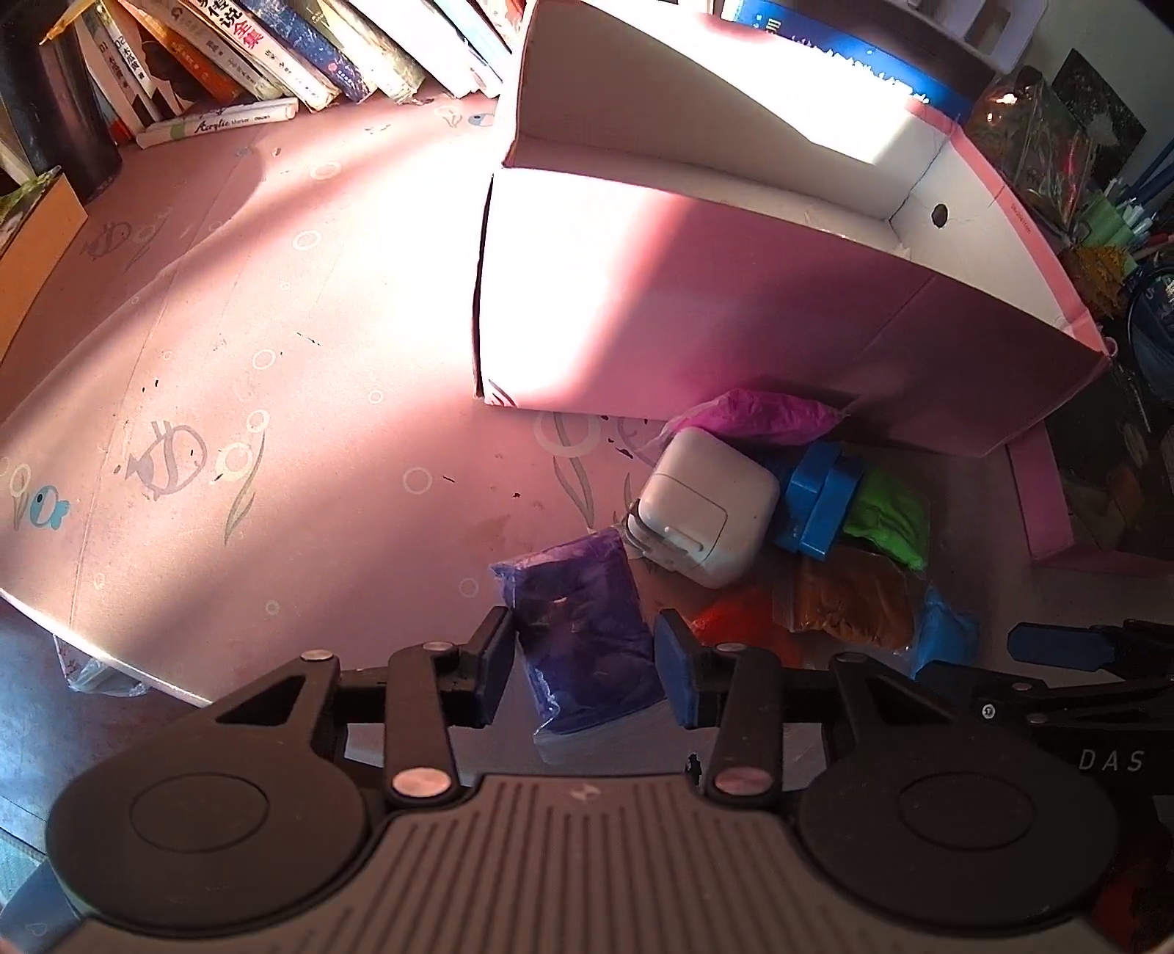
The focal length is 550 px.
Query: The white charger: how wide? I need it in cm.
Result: 4.5 cm
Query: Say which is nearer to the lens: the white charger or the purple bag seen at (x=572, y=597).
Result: The purple bag
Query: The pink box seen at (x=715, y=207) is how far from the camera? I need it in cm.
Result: 12.3 cm
